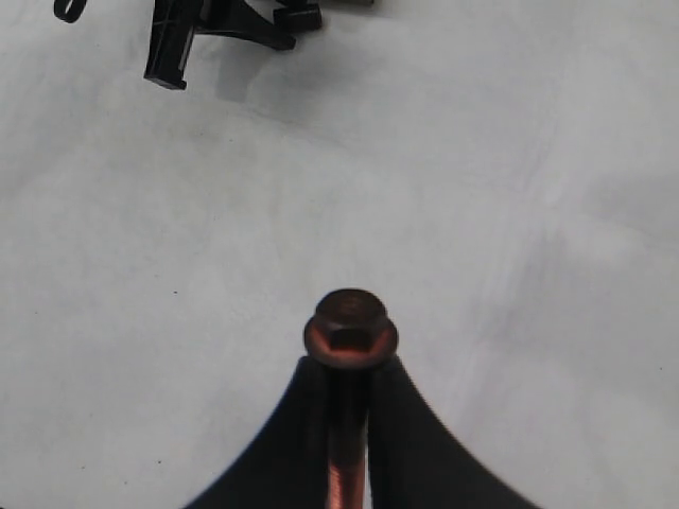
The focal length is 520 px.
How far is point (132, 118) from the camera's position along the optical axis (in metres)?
0.392

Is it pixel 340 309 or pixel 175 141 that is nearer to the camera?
pixel 340 309

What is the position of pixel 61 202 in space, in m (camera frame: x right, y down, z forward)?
(-0.205, -0.022, 0.380)

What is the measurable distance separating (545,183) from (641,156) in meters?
0.066

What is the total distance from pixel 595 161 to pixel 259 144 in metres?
0.233

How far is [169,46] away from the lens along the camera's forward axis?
30.1 centimetres

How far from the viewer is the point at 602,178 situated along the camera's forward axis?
0.351m

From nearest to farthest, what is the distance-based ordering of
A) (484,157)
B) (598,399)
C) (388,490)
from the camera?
(388,490) → (598,399) → (484,157)

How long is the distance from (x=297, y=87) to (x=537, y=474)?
30.1cm

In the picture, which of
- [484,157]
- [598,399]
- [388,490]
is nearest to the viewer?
[388,490]

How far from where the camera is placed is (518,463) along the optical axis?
313 millimetres

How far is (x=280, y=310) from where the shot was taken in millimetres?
347

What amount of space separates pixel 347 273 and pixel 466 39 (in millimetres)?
193

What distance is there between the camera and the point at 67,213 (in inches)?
14.85

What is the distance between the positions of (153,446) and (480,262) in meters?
0.240

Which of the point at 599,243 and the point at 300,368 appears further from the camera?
the point at 599,243

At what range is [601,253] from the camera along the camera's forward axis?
33.9 cm

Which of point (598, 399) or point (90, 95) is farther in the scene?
point (90, 95)

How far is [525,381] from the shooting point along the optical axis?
324 mm

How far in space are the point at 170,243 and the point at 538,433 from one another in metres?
0.268

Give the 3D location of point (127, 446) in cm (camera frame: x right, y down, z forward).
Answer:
(-13.8, 13.6, 33.3)

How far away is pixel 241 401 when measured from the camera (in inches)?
13.18

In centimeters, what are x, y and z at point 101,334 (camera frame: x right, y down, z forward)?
(-16.4, 6.9, 35.3)
